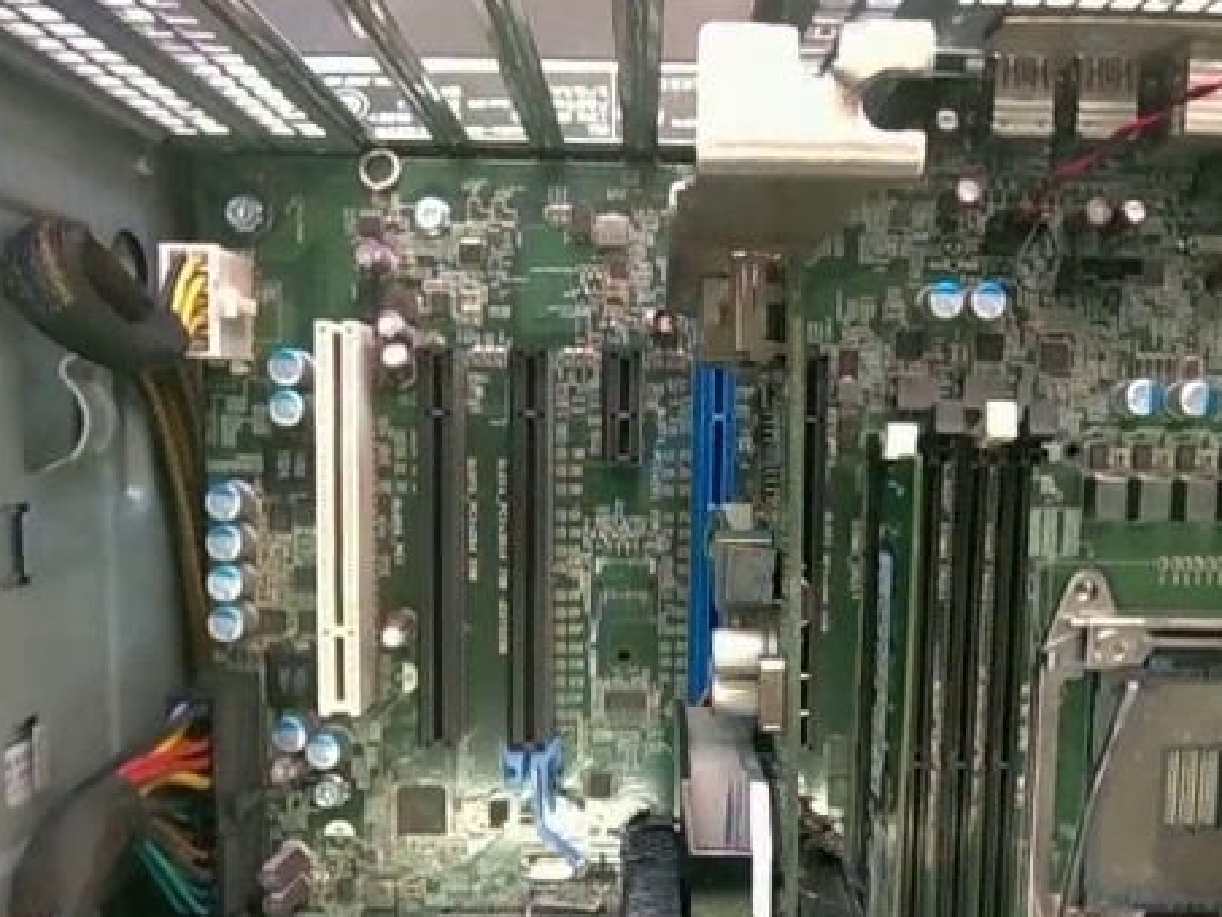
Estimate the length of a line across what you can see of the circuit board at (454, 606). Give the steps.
Physical span ~ 17.3 cm
Endpoints: (441, 166), (464, 915)
Apparent span = sqrt((464 - 441)**2 + (915 - 166)**2) = 749 px
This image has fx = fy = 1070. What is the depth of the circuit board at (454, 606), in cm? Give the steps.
Distance from the camera = focal length * physical span / apparent span = 1070 * 17.3 / 749 = 24.7 cm
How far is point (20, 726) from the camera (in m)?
0.19
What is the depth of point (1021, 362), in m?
0.24
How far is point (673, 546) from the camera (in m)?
0.24
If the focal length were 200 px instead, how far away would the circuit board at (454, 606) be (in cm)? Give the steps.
Distance from the camera = focal length * physical span / apparent span = 200 * 17.3 / 749 = 4.6 cm
